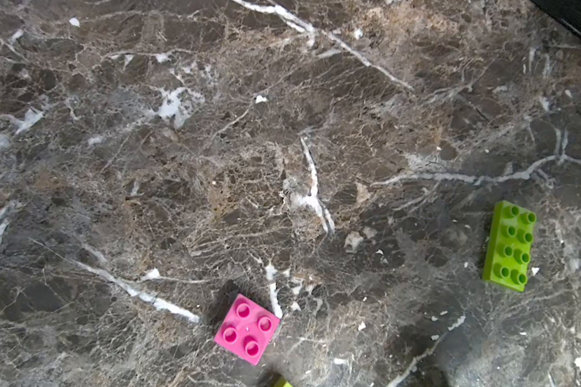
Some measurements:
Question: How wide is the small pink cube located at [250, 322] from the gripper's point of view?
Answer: about 3.1cm

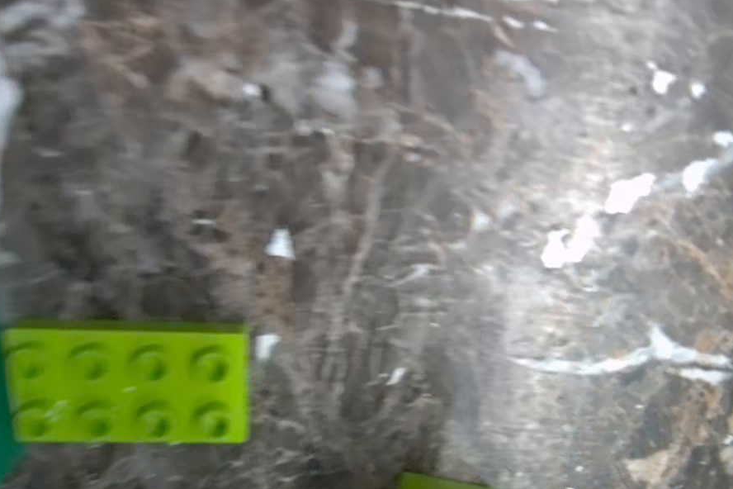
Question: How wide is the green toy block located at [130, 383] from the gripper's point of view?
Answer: about 3.2cm

